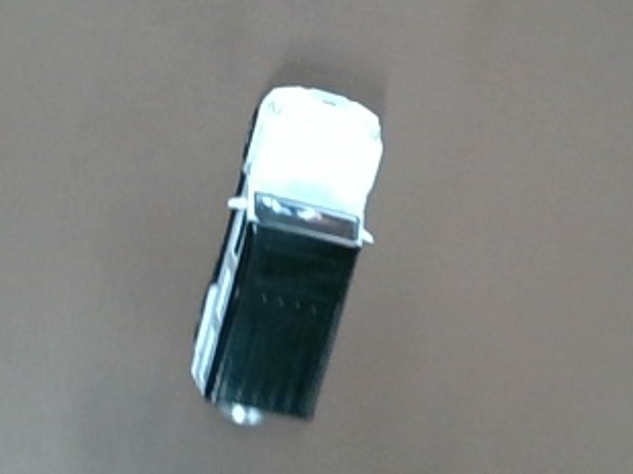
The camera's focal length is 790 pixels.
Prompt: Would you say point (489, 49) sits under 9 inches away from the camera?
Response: no

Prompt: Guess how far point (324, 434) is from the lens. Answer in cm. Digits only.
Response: 35.6

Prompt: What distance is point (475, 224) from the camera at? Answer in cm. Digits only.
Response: 34.6

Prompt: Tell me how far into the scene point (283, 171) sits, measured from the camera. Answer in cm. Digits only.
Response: 30.4

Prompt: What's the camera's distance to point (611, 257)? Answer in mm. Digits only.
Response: 358

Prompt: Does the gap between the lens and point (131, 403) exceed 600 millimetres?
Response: no

